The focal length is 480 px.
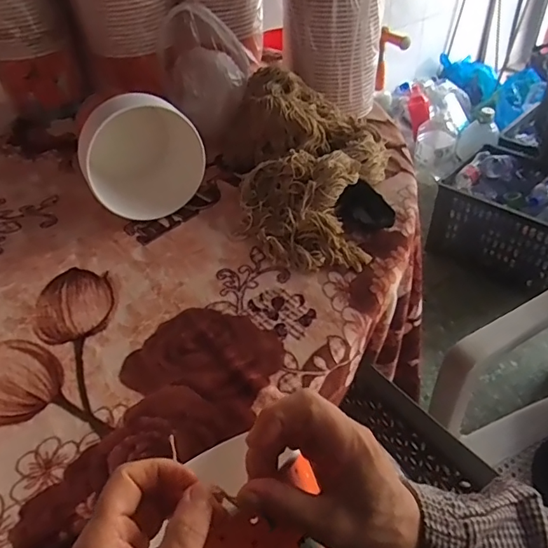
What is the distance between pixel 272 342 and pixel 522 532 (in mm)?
296

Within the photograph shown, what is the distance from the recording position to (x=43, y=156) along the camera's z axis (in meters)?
0.872

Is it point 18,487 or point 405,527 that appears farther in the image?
point 18,487

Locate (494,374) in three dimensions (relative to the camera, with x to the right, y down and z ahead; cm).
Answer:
(63.3, 28.8, 139.0)

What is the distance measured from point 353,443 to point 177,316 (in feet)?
1.145

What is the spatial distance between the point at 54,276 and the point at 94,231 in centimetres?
9.9

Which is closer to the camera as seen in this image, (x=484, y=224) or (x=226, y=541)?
(x=226, y=541)

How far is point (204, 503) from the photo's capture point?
262 mm

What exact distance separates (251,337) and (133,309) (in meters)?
0.154

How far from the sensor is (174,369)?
518 mm

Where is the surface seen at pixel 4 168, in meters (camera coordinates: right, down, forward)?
(-0.476, -0.186, 0.853)

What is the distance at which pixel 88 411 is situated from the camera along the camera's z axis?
0.486 m

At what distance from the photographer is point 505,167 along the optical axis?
1.587 metres

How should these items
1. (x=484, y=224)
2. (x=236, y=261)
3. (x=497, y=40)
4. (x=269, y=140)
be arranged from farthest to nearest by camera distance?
(x=497, y=40)
(x=484, y=224)
(x=269, y=140)
(x=236, y=261)

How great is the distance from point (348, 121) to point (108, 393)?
553 millimetres

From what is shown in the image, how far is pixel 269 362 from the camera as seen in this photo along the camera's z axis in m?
0.520

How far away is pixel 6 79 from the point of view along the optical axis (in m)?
0.919

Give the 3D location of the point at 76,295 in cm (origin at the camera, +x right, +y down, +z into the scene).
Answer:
(-24.9, 2.8, 60.9)

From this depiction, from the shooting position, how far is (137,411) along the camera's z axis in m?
0.484

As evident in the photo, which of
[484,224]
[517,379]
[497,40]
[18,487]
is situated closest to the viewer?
[18,487]

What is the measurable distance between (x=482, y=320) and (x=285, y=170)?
1.101 metres

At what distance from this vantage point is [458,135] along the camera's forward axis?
6.376 ft

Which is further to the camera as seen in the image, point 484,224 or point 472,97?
point 472,97
